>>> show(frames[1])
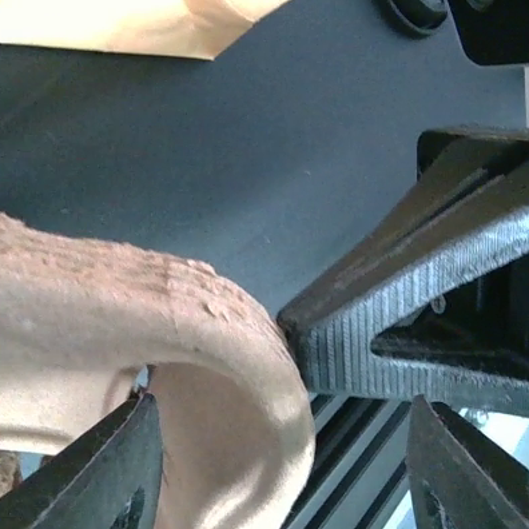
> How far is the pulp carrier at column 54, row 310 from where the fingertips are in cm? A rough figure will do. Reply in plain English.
About 5 cm.
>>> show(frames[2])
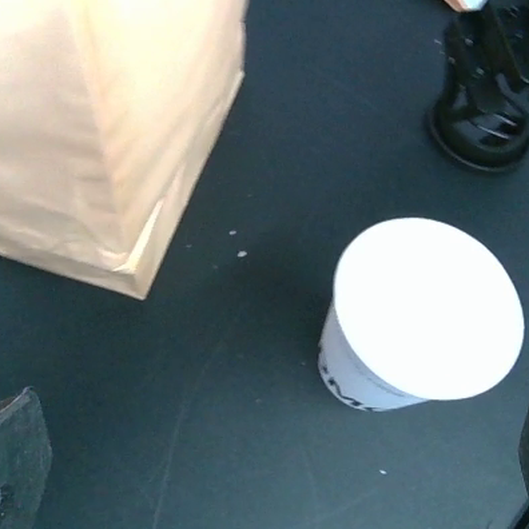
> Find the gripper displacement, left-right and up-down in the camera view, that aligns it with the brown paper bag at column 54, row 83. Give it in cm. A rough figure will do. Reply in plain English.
8 cm to the left and 5 cm up in the tool frame.
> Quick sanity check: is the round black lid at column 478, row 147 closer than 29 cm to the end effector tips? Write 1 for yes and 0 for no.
0
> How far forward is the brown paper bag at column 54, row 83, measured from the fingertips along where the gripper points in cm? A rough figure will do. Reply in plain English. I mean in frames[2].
Approximately 10 cm.
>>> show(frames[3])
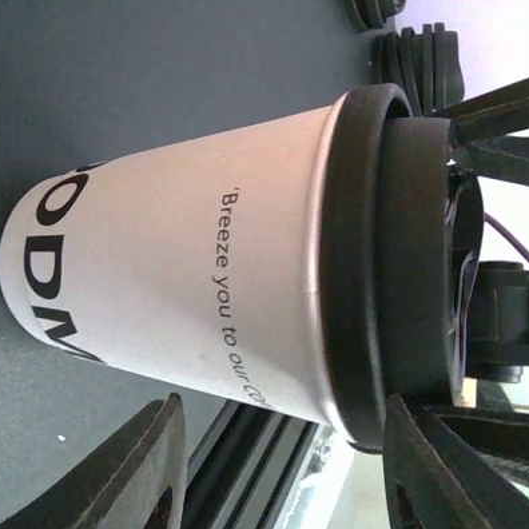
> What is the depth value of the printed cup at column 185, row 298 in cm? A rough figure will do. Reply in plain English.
The printed cup at column 185, row 298 sits about 11 cm away.
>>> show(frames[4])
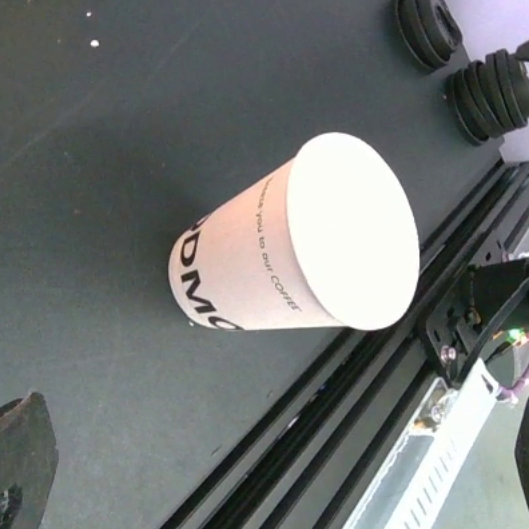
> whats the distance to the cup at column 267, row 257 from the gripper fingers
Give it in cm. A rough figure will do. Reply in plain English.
12 cm in a straight line.
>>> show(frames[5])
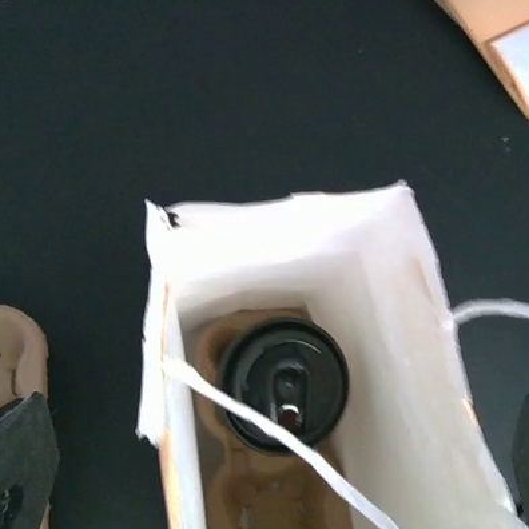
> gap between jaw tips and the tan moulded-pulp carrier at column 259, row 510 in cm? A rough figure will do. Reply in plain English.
Looks like 37 cm.
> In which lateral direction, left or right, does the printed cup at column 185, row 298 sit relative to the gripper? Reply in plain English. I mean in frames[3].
My answer: left.
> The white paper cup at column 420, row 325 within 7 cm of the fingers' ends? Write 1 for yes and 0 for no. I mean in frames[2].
0
